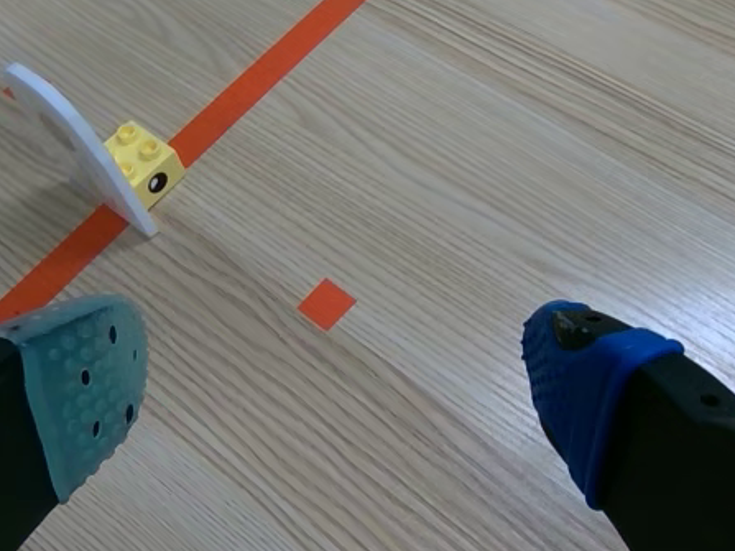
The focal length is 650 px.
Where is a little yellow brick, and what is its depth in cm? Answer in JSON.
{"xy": [145, 158], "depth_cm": 30.4}
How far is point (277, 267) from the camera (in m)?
0.304
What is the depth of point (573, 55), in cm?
34.8
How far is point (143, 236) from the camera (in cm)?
31.2
